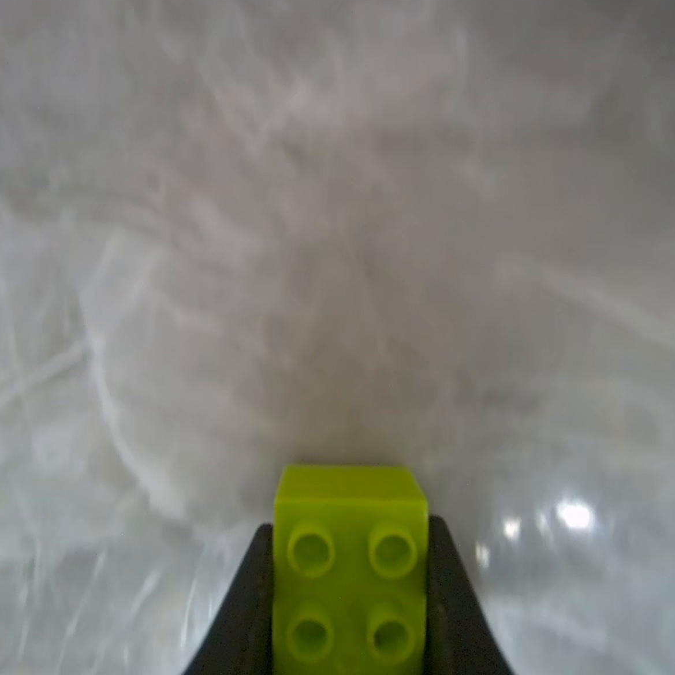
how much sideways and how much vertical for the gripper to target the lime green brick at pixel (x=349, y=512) 0.2 inches right; 0.8 inches up
